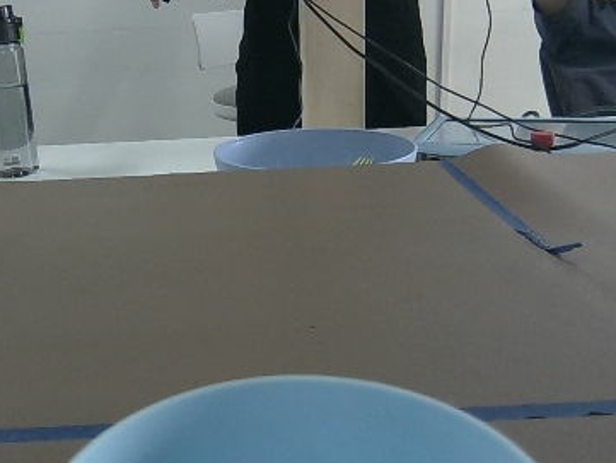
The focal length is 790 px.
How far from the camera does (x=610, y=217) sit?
0.53 meters

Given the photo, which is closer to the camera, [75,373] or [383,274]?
[75,373]

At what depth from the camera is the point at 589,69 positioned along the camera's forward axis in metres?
1.87

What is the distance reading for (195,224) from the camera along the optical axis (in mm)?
535

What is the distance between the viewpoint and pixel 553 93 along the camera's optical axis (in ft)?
6.46

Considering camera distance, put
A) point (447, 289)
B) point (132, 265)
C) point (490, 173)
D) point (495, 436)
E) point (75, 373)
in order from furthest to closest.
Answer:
point (490, 173), point (132, 265), point (447, 289), point (75, 373), point (495, 436)

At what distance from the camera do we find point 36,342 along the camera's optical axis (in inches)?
14.45

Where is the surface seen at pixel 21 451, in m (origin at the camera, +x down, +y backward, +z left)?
(0.081, -0.282, 0.105)

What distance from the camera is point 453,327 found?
379 mm

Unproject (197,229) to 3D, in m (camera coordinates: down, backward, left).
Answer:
(-0.001, -0.523, 0.074)

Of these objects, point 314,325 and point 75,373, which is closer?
point 75,373

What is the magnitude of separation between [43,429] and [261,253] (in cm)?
20.7

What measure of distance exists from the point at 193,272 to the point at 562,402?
21.8cm

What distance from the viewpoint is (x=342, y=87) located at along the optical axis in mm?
1250

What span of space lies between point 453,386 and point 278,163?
0.55 metres

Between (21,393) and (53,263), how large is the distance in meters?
0.16

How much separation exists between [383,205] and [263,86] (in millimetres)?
943

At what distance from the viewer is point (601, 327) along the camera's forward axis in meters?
0.38

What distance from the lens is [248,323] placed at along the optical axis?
1.258ft

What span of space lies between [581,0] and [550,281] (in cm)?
163.7

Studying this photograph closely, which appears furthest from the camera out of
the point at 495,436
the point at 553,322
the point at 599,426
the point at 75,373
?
the point at 553,322

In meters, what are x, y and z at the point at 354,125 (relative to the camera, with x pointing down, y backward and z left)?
(-0.167, -1.271, -0.072)
